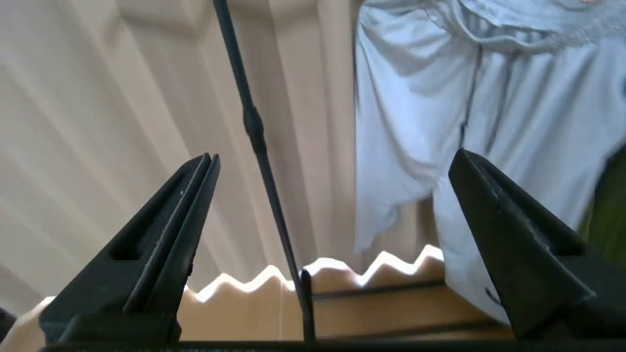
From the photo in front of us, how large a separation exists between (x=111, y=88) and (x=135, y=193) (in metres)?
0.310

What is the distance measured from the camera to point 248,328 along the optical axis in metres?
1.155

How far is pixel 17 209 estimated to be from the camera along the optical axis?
956 mm

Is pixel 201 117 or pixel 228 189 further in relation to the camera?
pixel 228 189

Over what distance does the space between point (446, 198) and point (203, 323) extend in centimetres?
98.8

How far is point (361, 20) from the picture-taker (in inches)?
23.75

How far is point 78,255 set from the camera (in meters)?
1.132

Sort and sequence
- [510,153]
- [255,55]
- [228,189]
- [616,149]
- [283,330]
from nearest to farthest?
[616,149] < [510,153] < [255,55] < [228,189] < [283,330]

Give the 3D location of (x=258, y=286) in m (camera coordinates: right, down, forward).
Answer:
(-0.196, 0.429, 1.264)

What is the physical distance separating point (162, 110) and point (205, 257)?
655mm

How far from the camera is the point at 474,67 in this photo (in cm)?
50.3

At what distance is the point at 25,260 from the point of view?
115.8cm

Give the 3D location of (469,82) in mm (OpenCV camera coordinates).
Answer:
(263, -155, 523)

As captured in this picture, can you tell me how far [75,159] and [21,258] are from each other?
0.646 m

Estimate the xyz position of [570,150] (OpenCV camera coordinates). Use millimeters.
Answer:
(386, -40, 467)

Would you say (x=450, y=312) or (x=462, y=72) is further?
(x=450, y=312)

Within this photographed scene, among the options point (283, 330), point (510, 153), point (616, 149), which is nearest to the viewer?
point (616, 149)

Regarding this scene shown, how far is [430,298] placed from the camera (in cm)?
111.7

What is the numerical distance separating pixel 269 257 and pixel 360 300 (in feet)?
1.227

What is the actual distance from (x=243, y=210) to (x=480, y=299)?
72.2 centimetres

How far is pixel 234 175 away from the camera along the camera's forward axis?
92.9cm

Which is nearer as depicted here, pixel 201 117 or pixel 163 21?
pixel 163 21

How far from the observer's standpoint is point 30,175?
857mm
